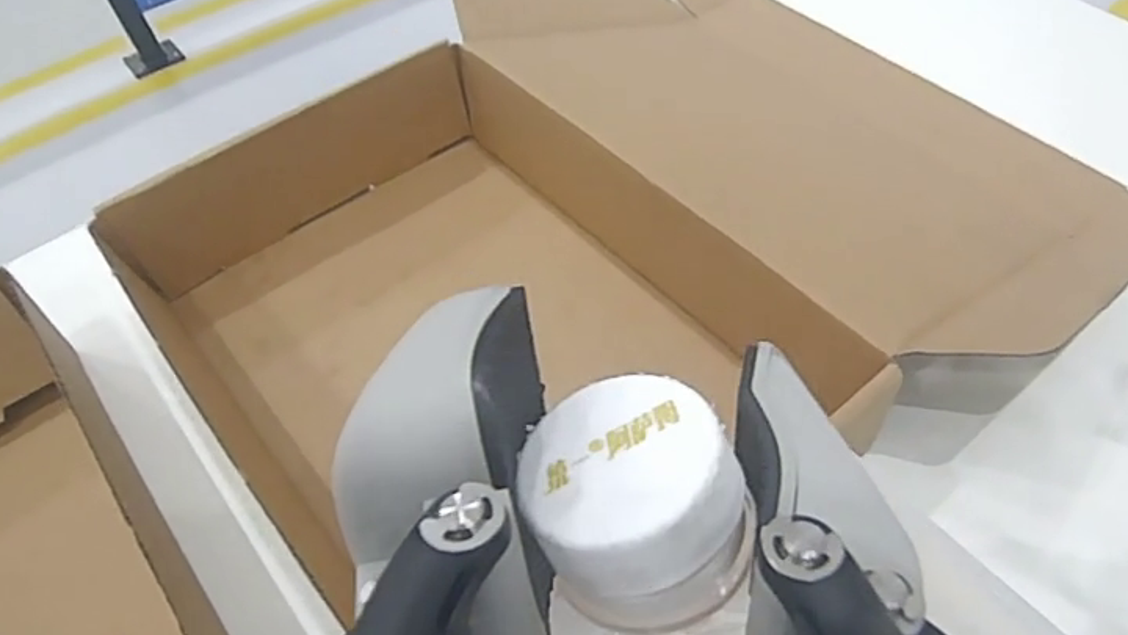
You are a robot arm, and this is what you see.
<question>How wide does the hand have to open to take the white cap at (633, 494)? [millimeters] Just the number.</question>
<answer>32</answer>
